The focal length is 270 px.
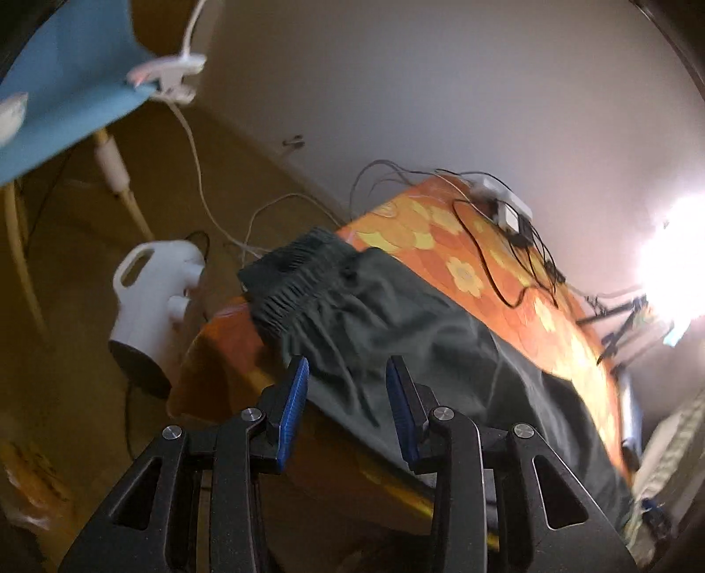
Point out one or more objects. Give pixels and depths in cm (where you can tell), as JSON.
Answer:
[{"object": "orange flowered table", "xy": [463, 247], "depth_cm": 36.3}, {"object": "blue sheet", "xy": [66, 88]}, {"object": "white jug", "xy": [154, 291], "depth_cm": 25.6}]

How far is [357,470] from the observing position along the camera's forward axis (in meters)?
0.152

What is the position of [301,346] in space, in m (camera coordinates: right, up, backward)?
(-0.031, -0.031, -0.164)

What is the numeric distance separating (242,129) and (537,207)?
3.372ft

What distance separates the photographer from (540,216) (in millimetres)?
504

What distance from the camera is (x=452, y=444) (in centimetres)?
6.2

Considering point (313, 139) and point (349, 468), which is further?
point (313, 139)

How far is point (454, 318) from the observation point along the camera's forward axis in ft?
0.793

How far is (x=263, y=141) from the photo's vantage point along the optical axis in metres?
0.831

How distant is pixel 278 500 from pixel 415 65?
0.958 m

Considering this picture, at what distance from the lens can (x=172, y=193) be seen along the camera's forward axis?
0.635 meters

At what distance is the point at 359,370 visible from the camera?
0.577ft

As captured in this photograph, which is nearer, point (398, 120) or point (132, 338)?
point (132, 338)

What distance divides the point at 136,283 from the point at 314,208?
2.069ft

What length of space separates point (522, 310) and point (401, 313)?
0.253 meters

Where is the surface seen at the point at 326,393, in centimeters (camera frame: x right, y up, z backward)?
(-1.5, -5.9, -15.7)

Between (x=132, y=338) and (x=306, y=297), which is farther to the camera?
(x=132, y=338)

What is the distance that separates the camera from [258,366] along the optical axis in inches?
6.54
